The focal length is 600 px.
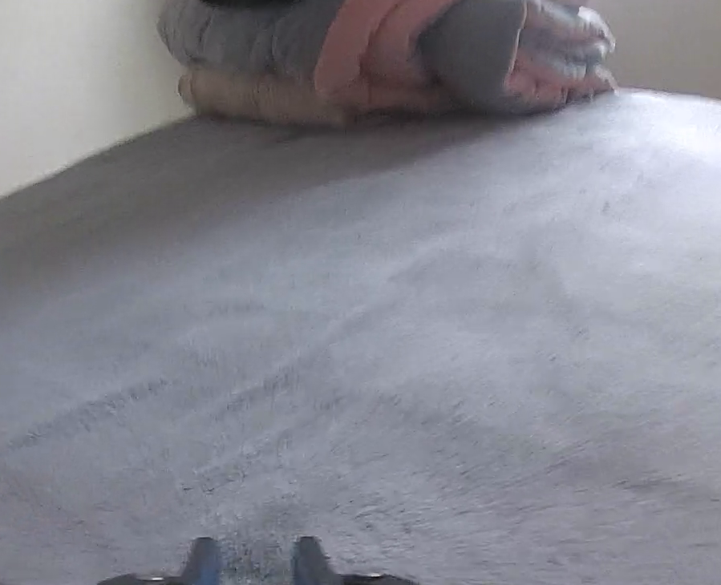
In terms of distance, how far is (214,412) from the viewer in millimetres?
272

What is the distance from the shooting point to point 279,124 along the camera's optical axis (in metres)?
0.918

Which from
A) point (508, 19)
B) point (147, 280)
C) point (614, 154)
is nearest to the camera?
point (147, 280)

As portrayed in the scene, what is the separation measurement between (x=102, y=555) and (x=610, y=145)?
2.175 ft

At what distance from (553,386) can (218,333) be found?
7.50 inches

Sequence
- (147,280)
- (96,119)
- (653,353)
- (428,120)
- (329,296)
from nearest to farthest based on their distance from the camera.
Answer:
(653,353)
(329,296)
(147,280)
(428,120)
(96,119)

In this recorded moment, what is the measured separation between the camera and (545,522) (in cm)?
19.3

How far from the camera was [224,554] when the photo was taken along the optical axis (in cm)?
19.3

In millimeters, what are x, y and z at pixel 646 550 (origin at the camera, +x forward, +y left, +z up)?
(176, -103, -82)

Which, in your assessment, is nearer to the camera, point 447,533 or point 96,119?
point 447,533

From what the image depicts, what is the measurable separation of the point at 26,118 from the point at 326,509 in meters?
1.647

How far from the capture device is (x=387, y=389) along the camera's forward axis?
27.4 centimetres

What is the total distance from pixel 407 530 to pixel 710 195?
46.2 cm

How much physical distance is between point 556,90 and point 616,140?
0.207 metres

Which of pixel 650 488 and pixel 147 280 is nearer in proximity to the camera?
pixel 650 488

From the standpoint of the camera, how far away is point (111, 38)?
1622mm

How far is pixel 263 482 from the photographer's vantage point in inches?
8.87

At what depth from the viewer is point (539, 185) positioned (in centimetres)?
52.5

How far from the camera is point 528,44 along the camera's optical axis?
2.501 feet

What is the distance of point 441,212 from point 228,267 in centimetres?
17.5

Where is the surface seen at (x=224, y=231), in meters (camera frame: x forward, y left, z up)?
(0.506, 0.116, 0.054)

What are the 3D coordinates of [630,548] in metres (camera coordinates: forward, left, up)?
(0.177, -0.097, -0.081)
